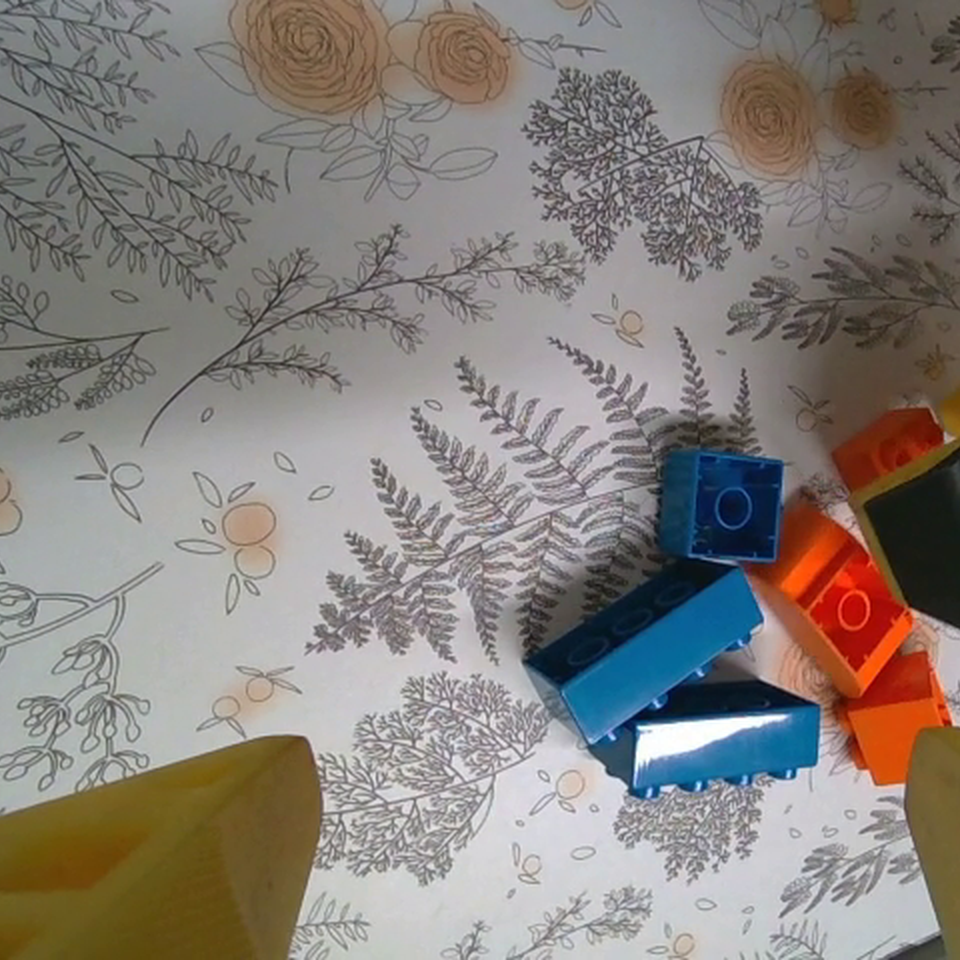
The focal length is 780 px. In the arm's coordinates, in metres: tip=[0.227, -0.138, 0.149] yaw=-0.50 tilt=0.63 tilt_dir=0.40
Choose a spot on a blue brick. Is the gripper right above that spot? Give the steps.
Blue brick: pixel (719, 731)
Going straight down, the gripper lands at: (408, 618)
Error right in the image ~ 0.081 m
Error up in the image ~ -0.034 m
Image right, in the arm's axes = (cos(yaw), sin(yaw)) = (cos(-0.50), sin(-0.50)) = (0.878, -0.479)
Image up, in the arm's axes = (-sin(yaw), cos(yaw)) = (0.479, 0.878)
Move = error right * image right + error up * image up = 0.081 * (0.878, -0.479) + (-0.034) * (0.479, 0.878) = (0.055, -0.069) m
Goal = tip + move = (0.227, -0.138) + (0.055, -0.069) = (0.282, -0.207) m
Distance to move = sqrt(0.055**2 + (-0.069)**2) = 0.088 m
Lined up (within 0.02 m)? 0.088 >= 0.02, so no
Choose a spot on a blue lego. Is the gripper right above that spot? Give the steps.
Blue lego: pixel (661, 635)
Going straight down, the gripper lands at: (408, 618)
Error right in the image ~ 0.062 m
Error up in the image ~ -0.005 m
Image right, in the arm's axes = (cos(yaw), sin(yaw)) = (cos(-0.50), sin(-0.50)) = (0.878, -0.479)
Image up, in the arm's axes = (-sin(yaw), cos(yaw)) = (0.479, 0.878)
Move = error right * image right + error up * image up = 0.062 * (0.878, -0.479) + (-0.005) * (0.479, 0.878) = (0.052, -0.034) m
Goal = tip + move = (0.227, -0.138) + (0.052, -0.034) = (0.279, -0.172) m
Distance to move = sqrt(0.052**2 + (-0.034)**2) = 0.062 m
Lined up (within 0.02 m)? 0.062 >= 0.02, so no
